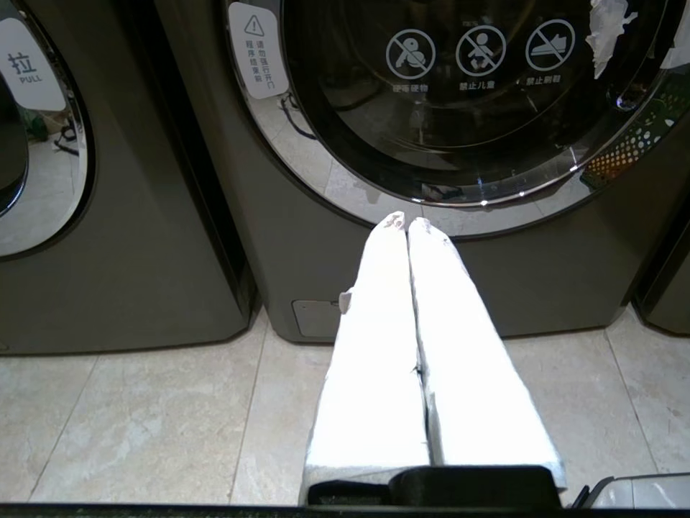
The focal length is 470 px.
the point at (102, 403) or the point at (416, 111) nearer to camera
The point at (416, 111).

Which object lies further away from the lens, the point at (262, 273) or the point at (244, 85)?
The point at (262, 273).

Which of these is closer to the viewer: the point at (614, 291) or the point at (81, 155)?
The point at (81, 155).

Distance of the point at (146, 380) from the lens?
Approx. 0.906 m.

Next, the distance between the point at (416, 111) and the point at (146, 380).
Approx. 0.710 m.

